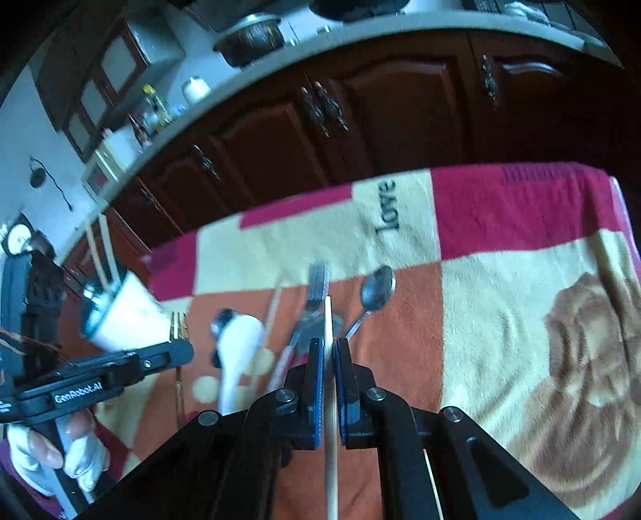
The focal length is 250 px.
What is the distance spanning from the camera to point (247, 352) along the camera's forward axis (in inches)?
9.13

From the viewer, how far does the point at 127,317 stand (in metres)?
0.224

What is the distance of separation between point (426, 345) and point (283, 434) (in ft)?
0.469

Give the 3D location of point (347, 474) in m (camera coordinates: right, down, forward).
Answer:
(0.017, 0.132, 0.134)

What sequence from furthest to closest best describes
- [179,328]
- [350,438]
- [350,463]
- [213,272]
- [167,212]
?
[167,212], [213,272], [179,328], [350,463], [350,438]

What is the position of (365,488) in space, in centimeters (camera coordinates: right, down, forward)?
(2.8, 13.8, 12.3)

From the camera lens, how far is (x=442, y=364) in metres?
0.160

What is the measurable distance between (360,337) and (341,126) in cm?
55.1

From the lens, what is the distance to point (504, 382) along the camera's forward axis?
129 mm

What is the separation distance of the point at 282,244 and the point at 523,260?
260mm

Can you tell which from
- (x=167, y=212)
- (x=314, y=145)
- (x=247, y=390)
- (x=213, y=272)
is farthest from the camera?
(x=167, y=212)

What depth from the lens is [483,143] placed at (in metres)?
0.451

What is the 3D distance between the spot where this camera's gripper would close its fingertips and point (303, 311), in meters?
0.118

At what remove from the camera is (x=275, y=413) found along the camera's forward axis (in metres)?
0.071

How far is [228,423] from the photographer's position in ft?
0.214

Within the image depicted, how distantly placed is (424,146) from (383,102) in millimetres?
152

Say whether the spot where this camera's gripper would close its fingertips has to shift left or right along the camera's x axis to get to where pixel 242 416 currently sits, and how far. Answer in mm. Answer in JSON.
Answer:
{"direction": "left", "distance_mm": 27}

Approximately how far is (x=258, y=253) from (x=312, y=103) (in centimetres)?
45.2

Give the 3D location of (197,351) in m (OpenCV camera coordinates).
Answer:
(-0.155, 0.082, 0.271)

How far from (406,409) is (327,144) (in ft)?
2.145

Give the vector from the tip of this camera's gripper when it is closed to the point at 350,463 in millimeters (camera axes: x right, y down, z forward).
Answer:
(18, 89, 10)

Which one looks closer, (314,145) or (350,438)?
(350,438)

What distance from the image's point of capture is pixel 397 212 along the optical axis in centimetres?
22.8

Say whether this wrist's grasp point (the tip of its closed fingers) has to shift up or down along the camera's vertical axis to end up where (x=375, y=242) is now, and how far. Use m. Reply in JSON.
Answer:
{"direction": "up", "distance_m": 0.078}

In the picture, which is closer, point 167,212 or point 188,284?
point 188,284

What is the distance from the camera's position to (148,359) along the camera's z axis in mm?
135

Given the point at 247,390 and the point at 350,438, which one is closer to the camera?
the point at 350,438
